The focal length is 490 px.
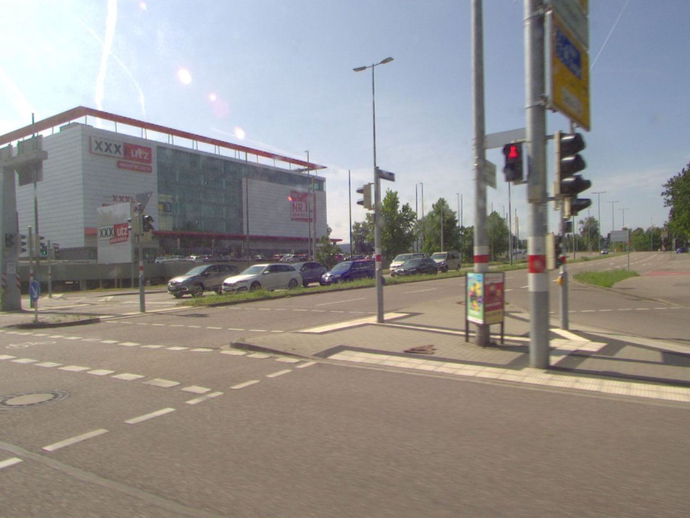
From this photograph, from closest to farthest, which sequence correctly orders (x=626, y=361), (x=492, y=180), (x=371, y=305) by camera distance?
(x=626, y=361)
(x=492, y=180)
(x=371, y=305)

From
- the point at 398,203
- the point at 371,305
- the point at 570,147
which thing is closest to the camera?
the point at 570,147

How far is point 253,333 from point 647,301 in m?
14.7

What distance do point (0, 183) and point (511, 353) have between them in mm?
22998

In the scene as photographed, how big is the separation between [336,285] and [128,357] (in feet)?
55.8

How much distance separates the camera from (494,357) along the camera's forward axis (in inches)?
309

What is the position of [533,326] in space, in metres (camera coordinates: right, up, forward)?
(4.33, -1.48, 11.31)

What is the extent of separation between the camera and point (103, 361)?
7.81 metres

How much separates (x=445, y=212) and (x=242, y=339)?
72.3 metres

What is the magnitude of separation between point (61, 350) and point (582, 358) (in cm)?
898

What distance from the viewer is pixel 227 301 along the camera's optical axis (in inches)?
713

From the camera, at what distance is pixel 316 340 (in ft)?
29.9

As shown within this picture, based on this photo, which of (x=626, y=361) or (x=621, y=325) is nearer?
(x=626, y=361)

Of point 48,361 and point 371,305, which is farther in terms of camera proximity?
point 371,305

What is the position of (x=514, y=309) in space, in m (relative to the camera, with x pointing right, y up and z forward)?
(4.93, -1.40, 14.34)

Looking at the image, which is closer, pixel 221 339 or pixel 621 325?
pixel 221 339

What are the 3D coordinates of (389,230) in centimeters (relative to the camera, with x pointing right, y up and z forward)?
(608, 368, 6683)

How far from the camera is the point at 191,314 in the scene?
15.1 metres

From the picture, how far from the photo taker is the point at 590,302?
1693cm

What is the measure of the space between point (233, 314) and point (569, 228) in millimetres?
9363

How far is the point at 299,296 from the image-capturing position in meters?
21.3

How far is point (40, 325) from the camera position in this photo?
13.2 m

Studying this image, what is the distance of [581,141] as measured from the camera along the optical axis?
6.56 meters
